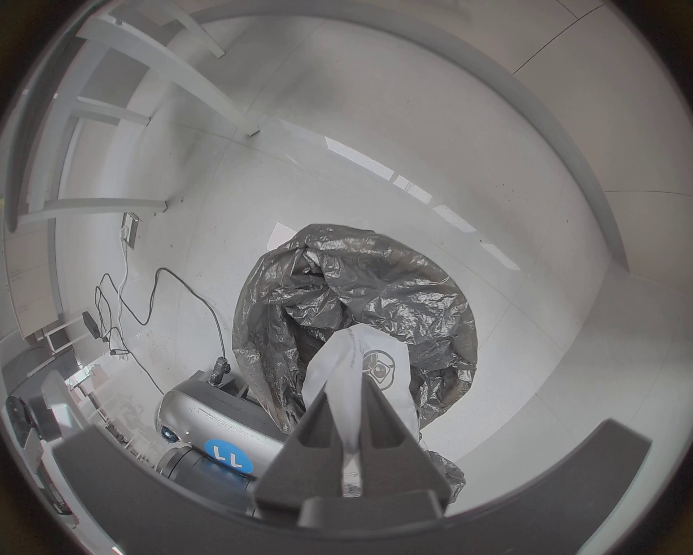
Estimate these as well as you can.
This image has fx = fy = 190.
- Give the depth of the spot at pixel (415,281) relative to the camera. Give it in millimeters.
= 132
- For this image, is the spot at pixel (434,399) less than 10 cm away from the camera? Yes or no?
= no
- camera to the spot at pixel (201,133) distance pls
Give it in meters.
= 0.325
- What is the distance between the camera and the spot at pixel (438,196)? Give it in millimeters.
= 343
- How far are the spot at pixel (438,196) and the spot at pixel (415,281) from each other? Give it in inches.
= 12.0
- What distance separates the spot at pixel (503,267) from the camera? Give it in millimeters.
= 367
